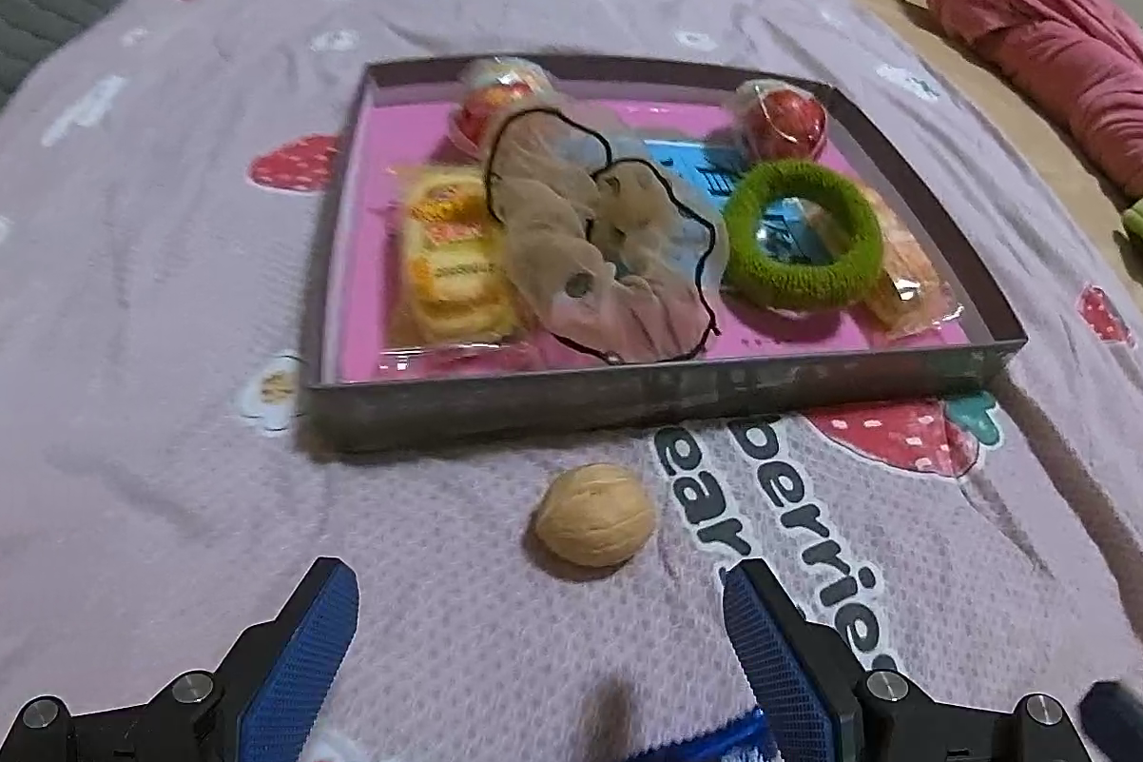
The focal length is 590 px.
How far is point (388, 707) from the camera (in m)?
0.14
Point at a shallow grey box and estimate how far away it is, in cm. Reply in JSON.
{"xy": [650, 400], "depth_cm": 19.7}
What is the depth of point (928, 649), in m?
0.15
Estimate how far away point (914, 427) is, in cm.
21.2
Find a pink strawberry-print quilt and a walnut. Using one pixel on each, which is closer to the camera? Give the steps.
Pink strawberry-print quilt: at (79, 328), depth ≈ 20.1 cm
Walnut: at (596, 517), depth ≈ 16.5 cm
Compare the depths: 16.5 < 20.1
Closer to the camera: walnut
